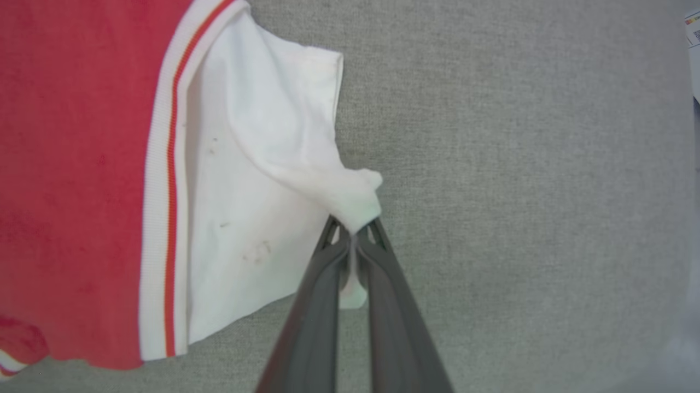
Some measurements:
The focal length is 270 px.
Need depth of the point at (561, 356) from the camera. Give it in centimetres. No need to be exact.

15 centimetres

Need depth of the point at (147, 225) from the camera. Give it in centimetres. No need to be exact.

11 centimetres

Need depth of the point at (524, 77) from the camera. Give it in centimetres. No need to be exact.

14 centimetres

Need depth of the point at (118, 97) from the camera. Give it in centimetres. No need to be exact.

11 centimetres

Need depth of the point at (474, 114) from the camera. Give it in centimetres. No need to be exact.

14 centimetres

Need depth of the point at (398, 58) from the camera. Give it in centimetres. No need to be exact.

13 centimetres

